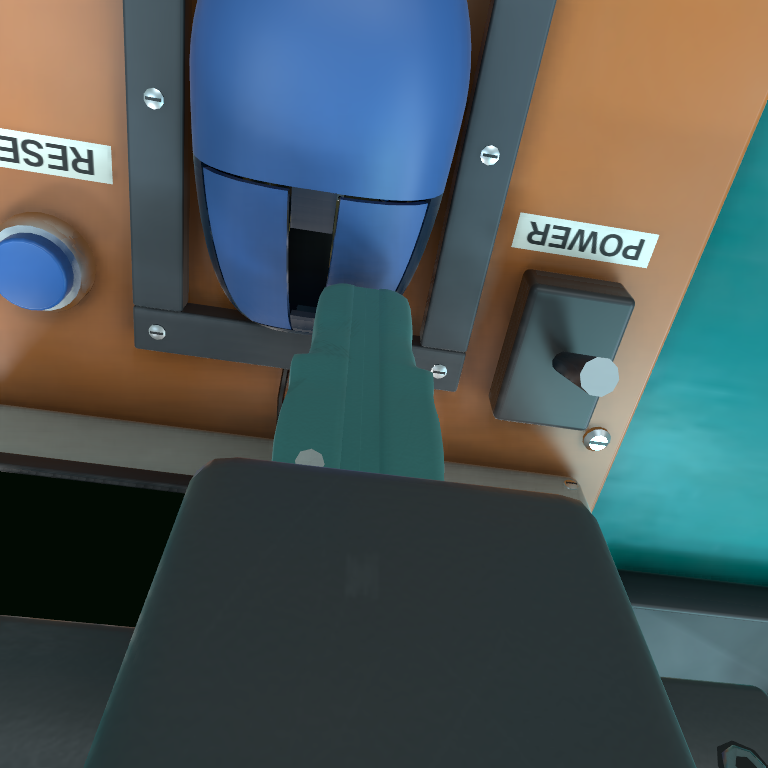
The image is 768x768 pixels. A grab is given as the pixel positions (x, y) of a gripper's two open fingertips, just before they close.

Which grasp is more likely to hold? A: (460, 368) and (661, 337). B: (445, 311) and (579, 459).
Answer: A

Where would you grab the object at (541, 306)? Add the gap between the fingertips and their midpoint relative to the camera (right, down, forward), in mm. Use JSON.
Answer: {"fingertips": [[470, 345], [645, 370]], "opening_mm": 53, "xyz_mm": [51, -8, 196]}

